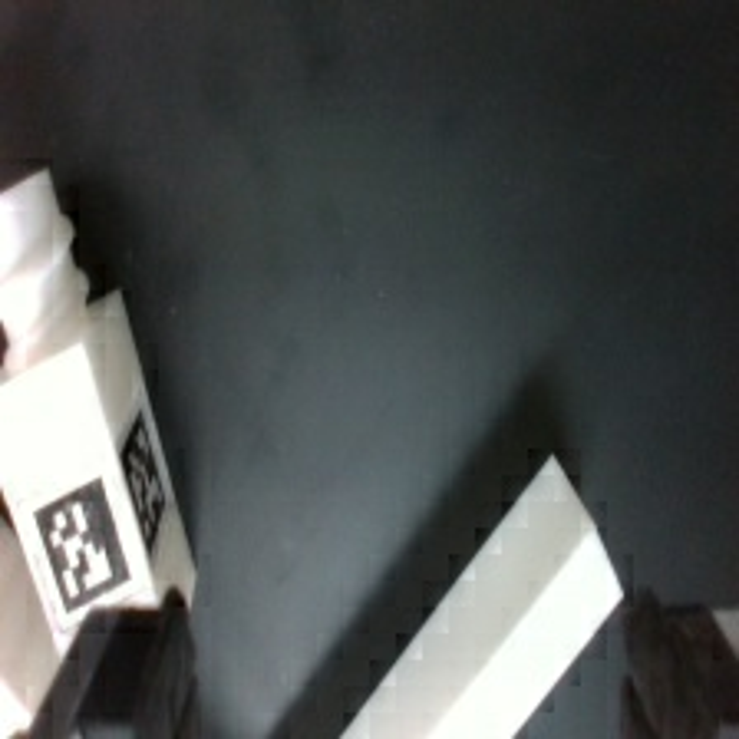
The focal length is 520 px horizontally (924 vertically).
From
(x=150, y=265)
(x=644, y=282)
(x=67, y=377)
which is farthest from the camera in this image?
(x=644, y=282)

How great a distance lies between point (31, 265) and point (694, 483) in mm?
230

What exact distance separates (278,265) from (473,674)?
0.101 m

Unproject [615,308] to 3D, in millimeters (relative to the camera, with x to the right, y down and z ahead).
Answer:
(86, -11, 188)

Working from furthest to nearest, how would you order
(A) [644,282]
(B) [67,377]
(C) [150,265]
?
1. (A) [644,282]
2. (C) [150,265]
3. (B) [67,377]

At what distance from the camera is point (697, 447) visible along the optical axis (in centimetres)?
20.3

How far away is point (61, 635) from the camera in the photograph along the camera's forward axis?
153 millimetres

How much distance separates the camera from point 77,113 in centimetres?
15.4

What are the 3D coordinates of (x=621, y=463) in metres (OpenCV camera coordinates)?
(0.095, 0.022, 0.201)

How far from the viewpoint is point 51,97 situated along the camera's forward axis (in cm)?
15.2

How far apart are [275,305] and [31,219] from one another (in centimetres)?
6.8

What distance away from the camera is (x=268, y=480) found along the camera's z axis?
18.3 cm

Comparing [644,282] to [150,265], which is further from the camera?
[644,282]

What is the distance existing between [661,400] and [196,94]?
0.575 ft

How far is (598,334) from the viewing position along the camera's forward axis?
0.620 feet

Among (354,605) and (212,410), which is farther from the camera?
(354,605)

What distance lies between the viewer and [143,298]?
0.166 metres

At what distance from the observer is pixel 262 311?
17.2 cm

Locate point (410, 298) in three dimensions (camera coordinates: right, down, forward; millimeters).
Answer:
(12, -13, 177)

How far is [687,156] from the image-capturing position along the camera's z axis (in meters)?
0.180

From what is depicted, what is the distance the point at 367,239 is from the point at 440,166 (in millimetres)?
27

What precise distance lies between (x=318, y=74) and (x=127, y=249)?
0.067m
